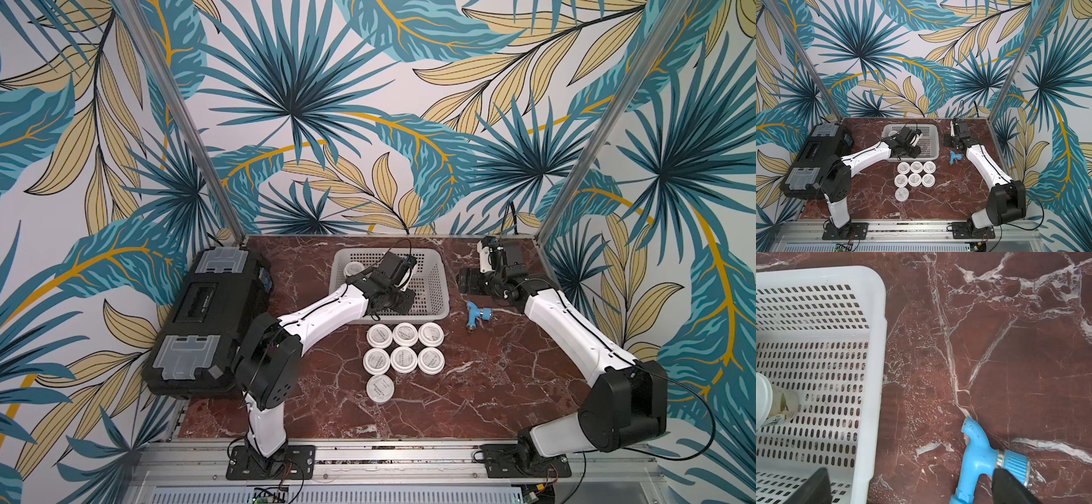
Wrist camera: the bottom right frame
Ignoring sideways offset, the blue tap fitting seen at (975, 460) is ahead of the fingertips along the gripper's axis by 3.9 inches.
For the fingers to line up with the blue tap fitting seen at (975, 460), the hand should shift 2.9 inches right.
